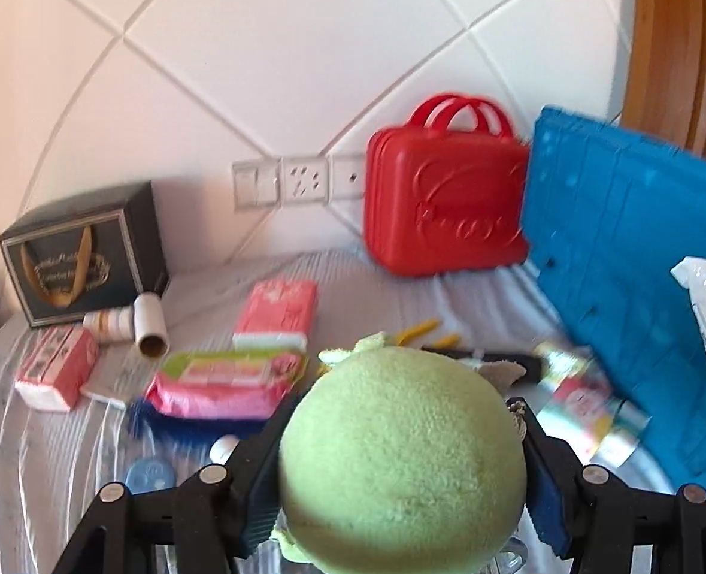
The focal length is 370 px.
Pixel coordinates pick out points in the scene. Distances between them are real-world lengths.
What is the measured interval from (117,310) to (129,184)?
21.3 cm

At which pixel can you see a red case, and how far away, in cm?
(444, 202), 52.3 cm

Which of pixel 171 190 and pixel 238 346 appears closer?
pixel 238 346

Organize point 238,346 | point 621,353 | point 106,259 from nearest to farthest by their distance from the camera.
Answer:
point 621,353
point 238,346
point 106,259

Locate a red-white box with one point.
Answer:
[58, 366]

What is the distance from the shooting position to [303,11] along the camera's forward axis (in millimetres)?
469

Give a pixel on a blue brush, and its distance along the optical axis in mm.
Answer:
(185, 422), 332 mm

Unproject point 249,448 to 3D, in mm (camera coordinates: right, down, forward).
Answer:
(-27, 40, 85)

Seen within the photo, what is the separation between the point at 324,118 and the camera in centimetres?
57.7

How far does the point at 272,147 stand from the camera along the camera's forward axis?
0.578m

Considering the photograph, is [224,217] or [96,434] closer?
[96,434]

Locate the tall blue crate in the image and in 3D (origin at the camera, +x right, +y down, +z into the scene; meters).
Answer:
(672, 285), at (0.274, -0.006, 0.231)

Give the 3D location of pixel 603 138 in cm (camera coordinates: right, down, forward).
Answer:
(26.7, -17.0, 31.2)

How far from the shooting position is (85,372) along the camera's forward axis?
385 millimetres

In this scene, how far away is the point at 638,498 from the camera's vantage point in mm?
55

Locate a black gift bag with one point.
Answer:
[82,256]

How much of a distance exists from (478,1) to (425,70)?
7.45 inches

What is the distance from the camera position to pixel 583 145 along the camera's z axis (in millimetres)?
346

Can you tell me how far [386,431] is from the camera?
0.239 ft

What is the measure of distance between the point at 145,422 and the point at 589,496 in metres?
0.413

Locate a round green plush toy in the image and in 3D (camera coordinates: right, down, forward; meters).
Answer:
(403, 471), at (0.009, 0.037, 0.068)

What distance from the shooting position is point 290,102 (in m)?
0.548

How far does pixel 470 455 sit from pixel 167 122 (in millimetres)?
624
